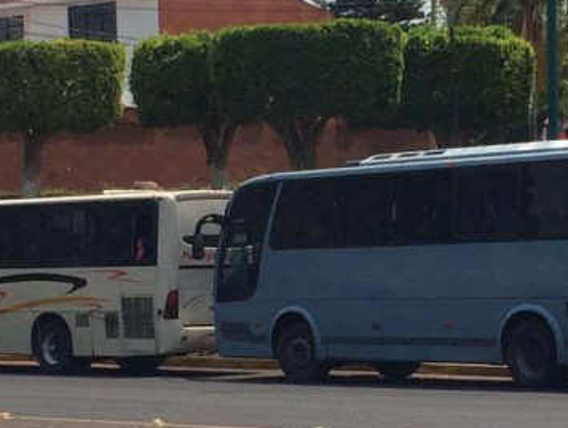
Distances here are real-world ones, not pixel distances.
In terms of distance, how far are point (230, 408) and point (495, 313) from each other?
469 cm

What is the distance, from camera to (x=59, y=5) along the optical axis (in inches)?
2881

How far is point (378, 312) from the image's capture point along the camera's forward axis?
2570 centimetres

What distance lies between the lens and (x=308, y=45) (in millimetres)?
47630

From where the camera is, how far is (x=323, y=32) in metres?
48.0

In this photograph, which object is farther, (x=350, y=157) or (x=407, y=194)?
(x=350, y=157)

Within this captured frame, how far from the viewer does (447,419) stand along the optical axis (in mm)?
18971

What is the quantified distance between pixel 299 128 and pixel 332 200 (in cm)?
2374

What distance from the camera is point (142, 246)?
95.1 ft

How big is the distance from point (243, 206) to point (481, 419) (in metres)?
9.63

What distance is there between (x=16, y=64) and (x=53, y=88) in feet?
3.84

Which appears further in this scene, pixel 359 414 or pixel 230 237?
pixel 230 237

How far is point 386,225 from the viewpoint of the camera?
25684mm

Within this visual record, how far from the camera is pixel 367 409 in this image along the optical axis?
20.7 m

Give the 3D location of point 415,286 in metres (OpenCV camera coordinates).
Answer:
(1.88, 1.04, 25.22)

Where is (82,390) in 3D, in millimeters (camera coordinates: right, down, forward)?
(-2907, 2539, 25381)

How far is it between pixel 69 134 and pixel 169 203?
25465mm

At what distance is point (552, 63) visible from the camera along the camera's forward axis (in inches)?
1199

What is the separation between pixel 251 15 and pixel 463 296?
5270 cm

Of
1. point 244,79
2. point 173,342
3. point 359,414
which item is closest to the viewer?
point 359,414

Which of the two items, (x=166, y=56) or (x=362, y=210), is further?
(x=166, y=56)

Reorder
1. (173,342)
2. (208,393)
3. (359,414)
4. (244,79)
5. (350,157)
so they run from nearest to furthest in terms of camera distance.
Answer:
(359,414) < (208,393) < (173,342) < (244,79) < (350,157)

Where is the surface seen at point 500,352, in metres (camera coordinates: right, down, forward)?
(2.97, 1.90, 24.22)
